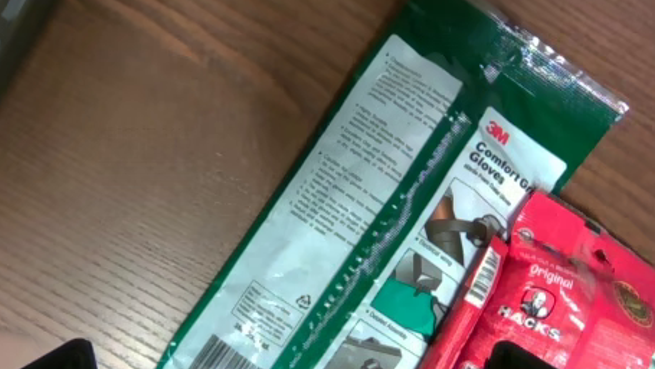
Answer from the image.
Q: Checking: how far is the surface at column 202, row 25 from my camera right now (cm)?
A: About 26.5 cm
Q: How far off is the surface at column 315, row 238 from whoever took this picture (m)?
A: About 0.258 m
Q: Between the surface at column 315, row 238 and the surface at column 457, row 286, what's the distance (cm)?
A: About 8.3 cm
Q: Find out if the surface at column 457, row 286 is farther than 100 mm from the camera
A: Yes
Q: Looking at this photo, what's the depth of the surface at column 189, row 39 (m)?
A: About 0.264 m
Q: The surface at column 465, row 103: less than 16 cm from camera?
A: No
